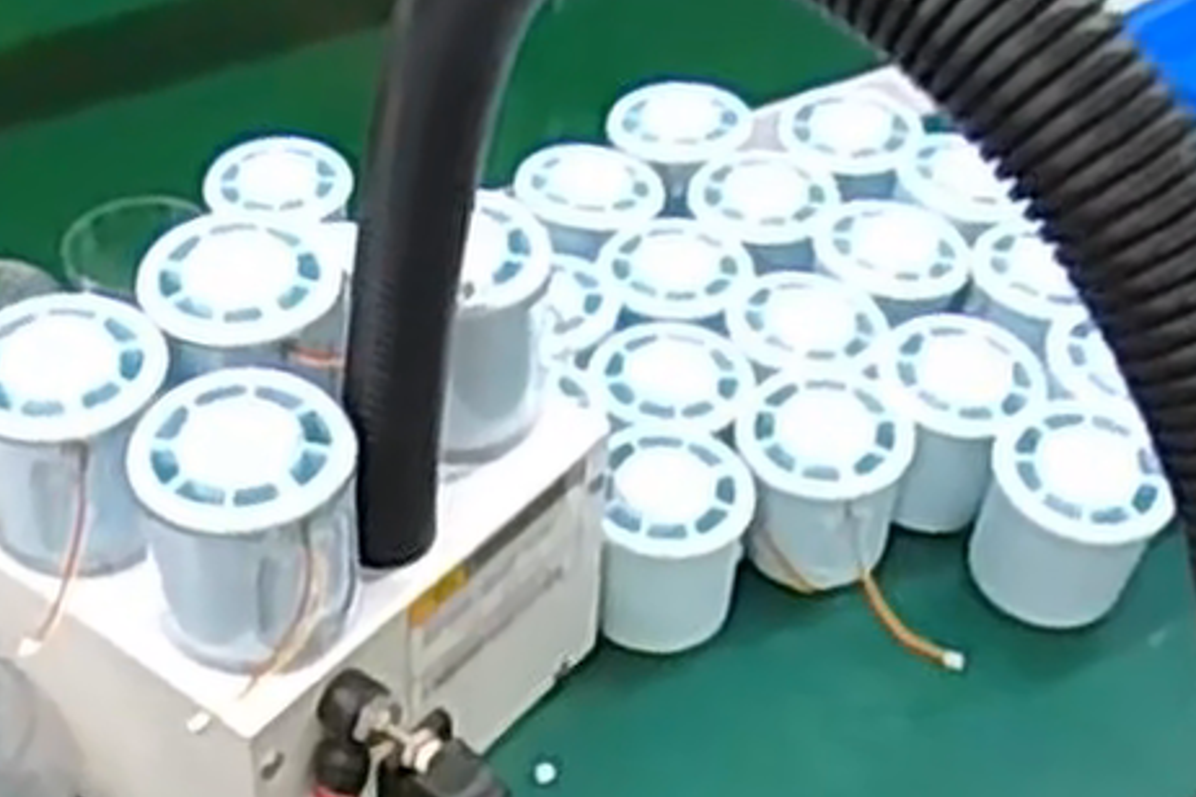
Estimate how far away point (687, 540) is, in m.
0.634
